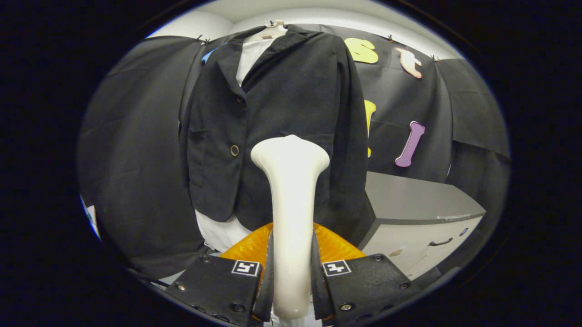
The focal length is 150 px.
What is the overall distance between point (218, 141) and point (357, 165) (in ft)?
0.954

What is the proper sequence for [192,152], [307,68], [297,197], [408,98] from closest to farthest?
[297,197]
[307,68]
[192,152]
[408,98]

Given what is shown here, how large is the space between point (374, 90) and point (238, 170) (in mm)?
726

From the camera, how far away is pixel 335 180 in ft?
0.958

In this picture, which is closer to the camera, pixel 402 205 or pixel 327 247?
pixel 327 247

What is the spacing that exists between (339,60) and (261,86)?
0.663 feet

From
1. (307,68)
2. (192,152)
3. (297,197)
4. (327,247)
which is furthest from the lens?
(192,152)

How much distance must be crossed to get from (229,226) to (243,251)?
0.864 ft

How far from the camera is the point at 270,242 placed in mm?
101

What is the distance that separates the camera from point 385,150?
65.3cm

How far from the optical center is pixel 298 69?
0.232m

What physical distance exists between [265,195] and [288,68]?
29.3 centimetres

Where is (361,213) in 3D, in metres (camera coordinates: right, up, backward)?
(0.138, -0.115, -0.269)

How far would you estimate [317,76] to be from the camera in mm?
237

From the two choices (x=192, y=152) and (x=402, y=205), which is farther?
(x=192, y=152)

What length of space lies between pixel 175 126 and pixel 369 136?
116.3 cm

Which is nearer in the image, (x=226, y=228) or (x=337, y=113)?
(x=337, y=113)

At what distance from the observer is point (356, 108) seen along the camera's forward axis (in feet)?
0.900

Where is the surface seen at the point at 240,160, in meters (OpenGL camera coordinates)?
(-0.105, 0.011, -0.269)

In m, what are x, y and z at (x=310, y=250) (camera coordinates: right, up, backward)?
(0.012, -0.079, -0.099)

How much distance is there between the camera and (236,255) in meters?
0.076

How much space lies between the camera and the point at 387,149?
65.0 cm

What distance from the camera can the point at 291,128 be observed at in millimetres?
244
